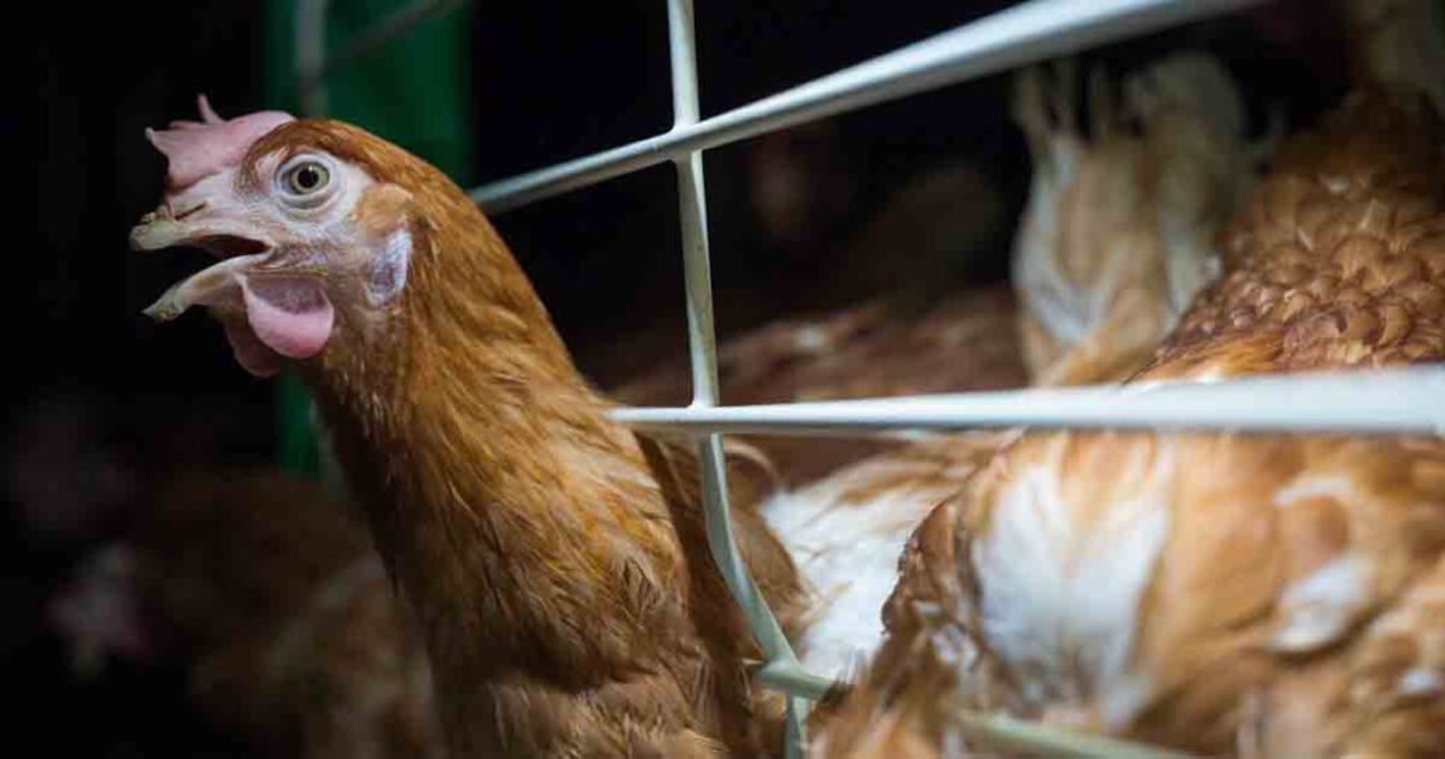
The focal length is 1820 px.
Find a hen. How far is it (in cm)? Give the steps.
Pixel: (501, 454)
Edges: (178, 124), (779, 744)
Apparent span = sqrt((779 - 178)**2 + (744 - 124)**2) = 863 px
Real span ~ 20.0 cm
Distance = focal length * real span / apparent span = 1820 * 20.0 / 863 = 42.2 cm
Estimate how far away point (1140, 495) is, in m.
0.340
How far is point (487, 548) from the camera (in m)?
0.420
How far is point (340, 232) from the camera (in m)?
0.418
